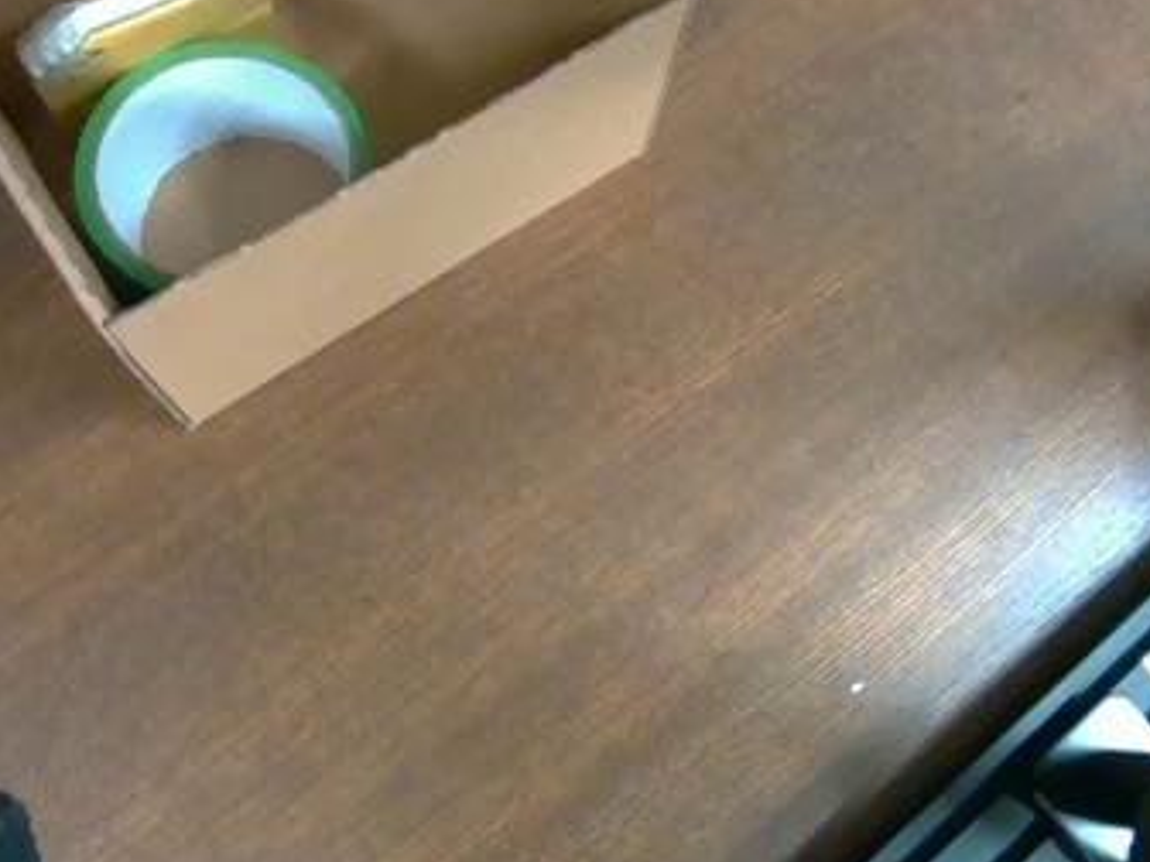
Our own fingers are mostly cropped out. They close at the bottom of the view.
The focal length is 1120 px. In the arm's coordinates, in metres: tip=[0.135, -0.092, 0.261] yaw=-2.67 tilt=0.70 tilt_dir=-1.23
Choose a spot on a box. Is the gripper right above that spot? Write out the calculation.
Box: at (484, 1)
Going straight down, the gripper lands at: (500, 754)
Gap right in the image ≈ -0.014 m
Gap up in the image ≈ 0.278 m
Image right, in the arm's axes = (cos(yaw), sin(yaw)) = (cos(-2.67), sin(-2.67)) = (-0.891, -0.454)
Image up, in the arm's axes = (-sin(yaw), cos(yaw)) = (0.454, -0.891)
Move = gap right × image right + gap up × image up = -0.014 × (-0.891, -0.454) + 0.278 × (0.454, -0.891) = (0.139, -0.241) m
Target = tip + move = (0.135, -0.092) + (0.139, -0.241) = (0.274, -0.333) m
Distance to move = √(0.139² + (-0.241)²) = 0.278 m
Lined up (within 0.02 m)? 0.278 ≥ 0.02, so no
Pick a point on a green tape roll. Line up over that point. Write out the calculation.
Green tape roll: at (210, 94)
Going straight down, the gripper lands at: (500, 754)
Gap right in the image ≈ -0.103 m
Gap up in the image ≈ 0.213 m
Image right, in the arm's axes = (cos(yaw), sin(yaw)) = (cos(-2.67), sin(-2.67)) = (-0.891, -0.454)
Image up, in the arm's axes = (-sin(yaw), cos(yaw)) = (0.454, -0.891)
Move = gap right × image right + gap up × image up = -0.103 × (-0.891, -0.454) + 0.213 × (0.454, -0.891) = (0.188, -0.143) m
Target = tip + move = (0.135, -0.092) + (0.188, -0.143) = (0.323, -0.235) m
Distance to move = √(0.188² + (-0.143)²) = 0.236 m
Lined up to begin with (within 0.02 m)? 0.236 ≥ 0.02, so no
